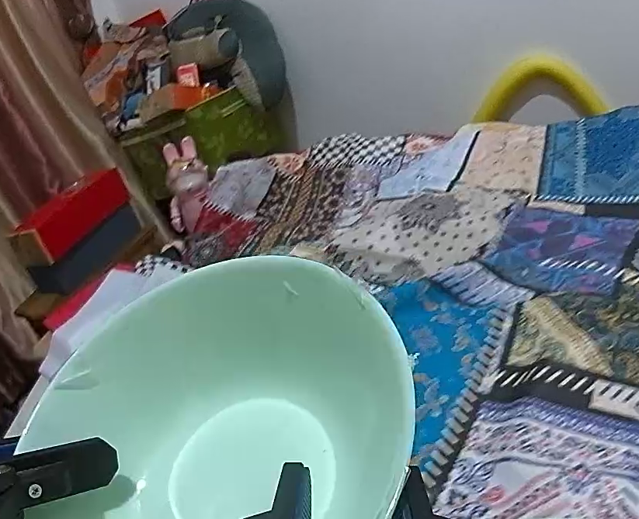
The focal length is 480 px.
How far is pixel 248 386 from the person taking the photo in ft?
0.573

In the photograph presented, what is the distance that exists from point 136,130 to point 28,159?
0.410 m

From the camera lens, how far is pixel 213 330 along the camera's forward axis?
17.6 cm

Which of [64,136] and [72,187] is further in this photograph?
[64,136]

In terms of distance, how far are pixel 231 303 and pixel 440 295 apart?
307 mm

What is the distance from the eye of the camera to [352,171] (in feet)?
3.404

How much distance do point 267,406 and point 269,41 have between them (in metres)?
1.694

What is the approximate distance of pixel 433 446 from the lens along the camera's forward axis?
30.8 cm

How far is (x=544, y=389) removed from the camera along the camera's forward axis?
0.306 metres

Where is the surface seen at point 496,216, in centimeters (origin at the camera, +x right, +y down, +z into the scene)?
(23.3, -6.5, 61.4)

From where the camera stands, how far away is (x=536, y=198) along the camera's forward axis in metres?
0.680

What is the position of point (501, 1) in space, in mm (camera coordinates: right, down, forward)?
(537, -841, 1273)

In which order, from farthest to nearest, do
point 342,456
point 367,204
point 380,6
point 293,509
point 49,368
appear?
1. point 380,6
2. point 367,204
3. point 49,368
4. point 342,456
5. point 293,509

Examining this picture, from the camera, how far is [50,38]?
147.3 cm

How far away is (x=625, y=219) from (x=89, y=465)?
2.198 ft

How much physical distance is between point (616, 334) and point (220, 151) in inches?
57.66

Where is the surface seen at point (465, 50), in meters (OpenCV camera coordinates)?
(0.455, -0.707, 1.428)

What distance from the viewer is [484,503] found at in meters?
0.251

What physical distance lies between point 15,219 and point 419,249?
142.5cm

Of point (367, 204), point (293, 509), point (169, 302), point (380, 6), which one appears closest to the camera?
point (293, 509)

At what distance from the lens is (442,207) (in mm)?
655

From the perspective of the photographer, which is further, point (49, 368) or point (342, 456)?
point (49, 368)

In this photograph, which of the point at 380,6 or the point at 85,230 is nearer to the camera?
the point at 85,230
